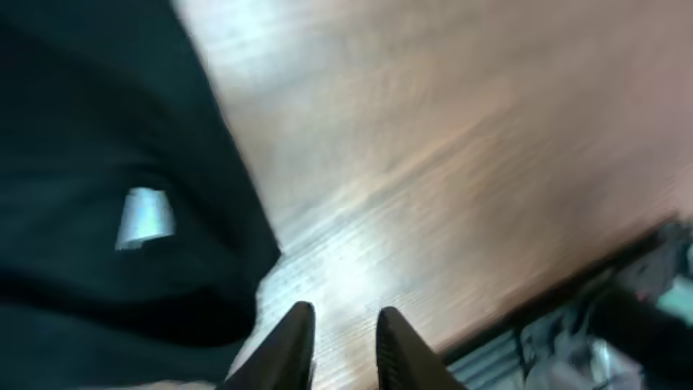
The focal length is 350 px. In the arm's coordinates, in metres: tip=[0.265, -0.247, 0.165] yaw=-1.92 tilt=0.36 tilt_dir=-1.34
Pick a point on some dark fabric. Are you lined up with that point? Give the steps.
Dark fabric: pixel (114, 129)
Where the gripper would land: (273, 181)
Offset right in the image ≈ -0.092 m
Offset up in the image ≈ 0.041 m
Image right, in the arm's axes = (cos(yaw), sin(yaw)) = (cos(-1.92), sin(-1.92)) = (-0.342, -0.940)
Image up, in the arm's axes = (-sin(yaw), cos(yaw)) = (0.940, -0.342)
Move = offset right · image right + offset up · image up = -0.092 · (-0.342, -0.940) + 0.041 · (0.940, -0.342) = (0.070, 0.072) m
Target = tip + move = (0.265, -0.247) + (0.070, 0.072) = (0.335, -0.175) m
Length of the move = √(0.070² + 0.072²) = 0.100 m
Lined up (within 0.02 m)? 0.100 ≥ 0.02, so no
